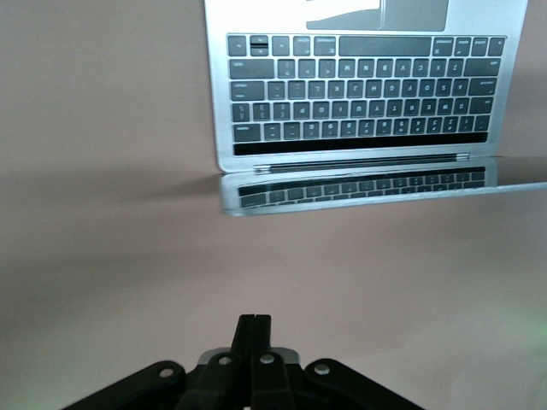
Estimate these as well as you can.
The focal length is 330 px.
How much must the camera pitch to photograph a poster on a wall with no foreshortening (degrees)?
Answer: 68
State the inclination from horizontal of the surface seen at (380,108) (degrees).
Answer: 0
